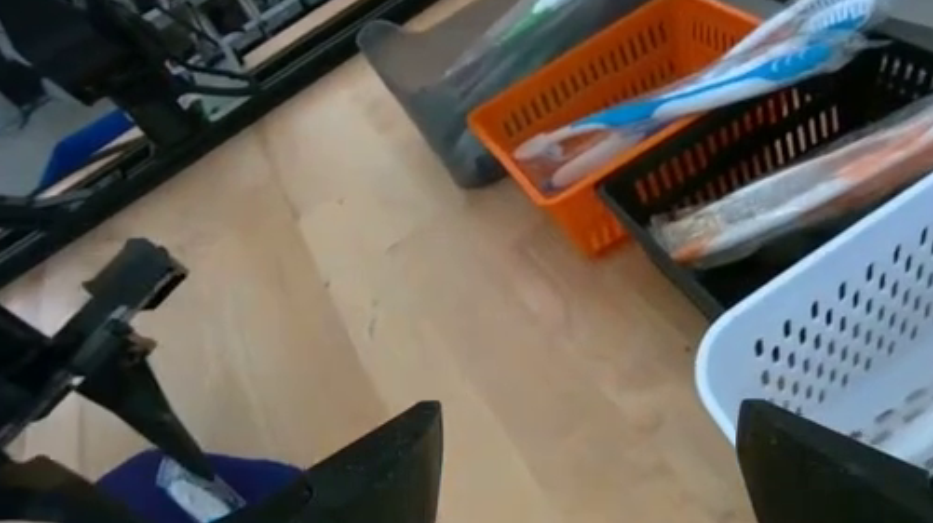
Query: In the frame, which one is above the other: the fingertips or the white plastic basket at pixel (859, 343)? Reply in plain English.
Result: In the frame, the white plastic basket at pixel (859, 343) is above the fingertips.
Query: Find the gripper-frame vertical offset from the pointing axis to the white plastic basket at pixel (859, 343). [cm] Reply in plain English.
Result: In gripper coordinates, the vertical correction needed to align with the white plastic basket at pixel (859, 343) is 2.6 centimeters down.
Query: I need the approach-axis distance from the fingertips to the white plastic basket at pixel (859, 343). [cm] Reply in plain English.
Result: Ignoring sideways offset, the white plastic basket at pixel (859, 343) is ahead of the fingertips along the gripper's axis by 10.1 centimeters.
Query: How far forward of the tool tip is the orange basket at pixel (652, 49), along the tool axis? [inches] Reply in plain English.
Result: Along the tool axis, the orange basket at pixel (652, 49) sits beyond the tool tip by 12.1 inches.
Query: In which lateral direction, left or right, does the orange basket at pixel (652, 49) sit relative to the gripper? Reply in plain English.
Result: Horizontally, the orange basket at pixel (652, 49) is offset from the gripper to the right.
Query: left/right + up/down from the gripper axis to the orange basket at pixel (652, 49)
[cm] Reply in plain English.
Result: To line the gripper up with the orange basket at pixel (652, 49) in its own frame, it should move 6.4 centimeters right and 8.3 centimeters up.
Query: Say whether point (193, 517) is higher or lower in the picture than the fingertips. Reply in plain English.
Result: Point (193, 517) is lower in the picture.
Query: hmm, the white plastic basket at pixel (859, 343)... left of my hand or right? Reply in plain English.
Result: For alignment with the white plastic basket at pixel (859, 343), the direction of travel is right.
